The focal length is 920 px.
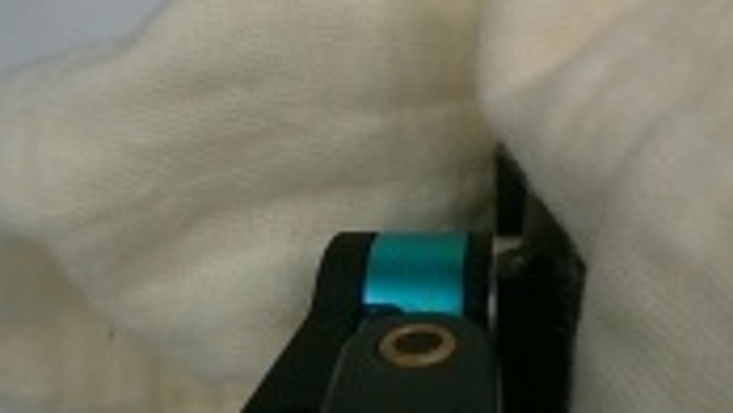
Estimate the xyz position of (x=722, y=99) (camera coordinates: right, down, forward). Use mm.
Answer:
(33, -10, 81)

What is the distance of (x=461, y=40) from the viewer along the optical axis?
11.6cm

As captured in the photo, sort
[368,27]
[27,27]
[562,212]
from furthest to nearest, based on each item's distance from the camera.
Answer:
1. [27,27]
2. [368,27]
3. [562,212]

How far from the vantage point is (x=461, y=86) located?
11.9cm

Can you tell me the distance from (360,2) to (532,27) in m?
0.025

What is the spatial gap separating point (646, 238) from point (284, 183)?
6.1 cm

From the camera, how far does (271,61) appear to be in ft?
0.370

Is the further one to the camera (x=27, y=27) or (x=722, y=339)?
(x=27, y=27)

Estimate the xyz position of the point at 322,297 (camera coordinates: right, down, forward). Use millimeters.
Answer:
(-4, 8, 87)

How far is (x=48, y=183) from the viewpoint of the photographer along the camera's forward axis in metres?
0.114

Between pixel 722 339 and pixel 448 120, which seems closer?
pixel 722 339

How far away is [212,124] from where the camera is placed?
11.6cm

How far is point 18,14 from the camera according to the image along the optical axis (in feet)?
0.858

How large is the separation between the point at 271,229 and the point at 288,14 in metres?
0.032

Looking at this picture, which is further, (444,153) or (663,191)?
(444,153)

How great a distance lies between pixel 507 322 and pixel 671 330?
19 millimetres

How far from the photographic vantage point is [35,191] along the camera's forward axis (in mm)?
115

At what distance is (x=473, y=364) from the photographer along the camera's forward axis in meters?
0.069

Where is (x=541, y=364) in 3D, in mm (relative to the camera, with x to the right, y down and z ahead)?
(17, 15, 87)

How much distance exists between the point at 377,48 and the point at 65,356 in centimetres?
8.0

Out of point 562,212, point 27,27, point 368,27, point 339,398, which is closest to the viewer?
point 339,398

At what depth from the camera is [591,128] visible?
0.087m
